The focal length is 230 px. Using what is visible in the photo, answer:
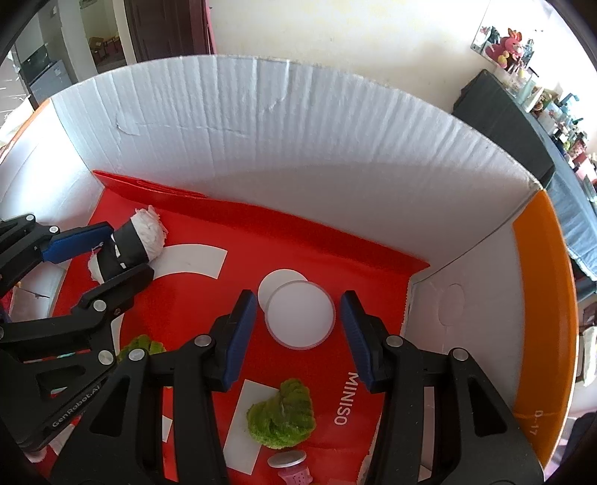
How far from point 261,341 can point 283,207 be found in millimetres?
76

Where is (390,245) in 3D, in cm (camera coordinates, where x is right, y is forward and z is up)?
(5.1, 11.9, -0.4)

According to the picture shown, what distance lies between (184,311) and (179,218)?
64 mm

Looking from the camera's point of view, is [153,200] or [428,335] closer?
[428,335]

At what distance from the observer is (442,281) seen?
0.370 ft

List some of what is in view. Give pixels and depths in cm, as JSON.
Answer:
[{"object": "white round lid", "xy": [300, 315], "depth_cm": 10.9}]

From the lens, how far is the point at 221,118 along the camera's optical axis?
0.266ft

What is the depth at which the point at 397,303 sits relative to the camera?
5.23 inches

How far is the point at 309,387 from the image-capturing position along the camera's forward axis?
111 mm

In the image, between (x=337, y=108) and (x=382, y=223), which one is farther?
(x=382, y=223)

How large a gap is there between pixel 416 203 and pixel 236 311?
0.090 meters

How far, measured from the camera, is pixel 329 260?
14.0 centimetres

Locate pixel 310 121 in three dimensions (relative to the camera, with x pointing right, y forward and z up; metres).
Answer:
(0.005, 0.074, 0.041)

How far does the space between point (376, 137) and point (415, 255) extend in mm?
76

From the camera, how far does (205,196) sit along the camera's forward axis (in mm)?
128

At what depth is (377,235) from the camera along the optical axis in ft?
0.379

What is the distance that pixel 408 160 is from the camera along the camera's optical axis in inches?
2.86

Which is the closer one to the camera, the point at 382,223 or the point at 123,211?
the point at 382,223
